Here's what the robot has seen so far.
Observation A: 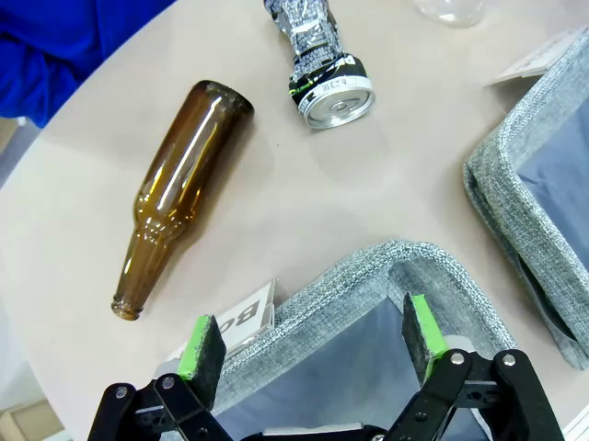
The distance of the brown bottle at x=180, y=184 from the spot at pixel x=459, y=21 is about 28.8 cm.
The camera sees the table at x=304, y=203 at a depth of 25.3 cm.
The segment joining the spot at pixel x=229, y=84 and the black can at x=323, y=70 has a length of 10.0 cm.
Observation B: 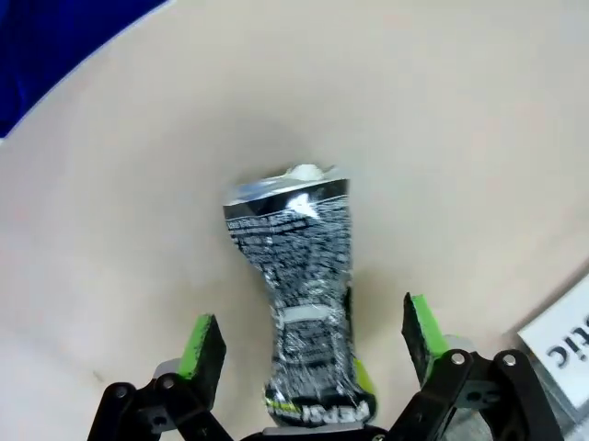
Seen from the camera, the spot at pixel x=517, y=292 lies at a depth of 18.6 cm.
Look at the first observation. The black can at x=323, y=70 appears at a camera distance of 21.2 cm.
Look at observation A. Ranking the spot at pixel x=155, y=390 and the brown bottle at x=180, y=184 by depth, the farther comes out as the brown bottle at x=180, y=184.
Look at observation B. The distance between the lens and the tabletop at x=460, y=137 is 16.9 cm.
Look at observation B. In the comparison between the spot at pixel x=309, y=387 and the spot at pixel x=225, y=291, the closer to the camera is the spot at pixel x=309, y=387.
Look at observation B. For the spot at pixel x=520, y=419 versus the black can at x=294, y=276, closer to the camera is the spot at pixel x=520, y=419.
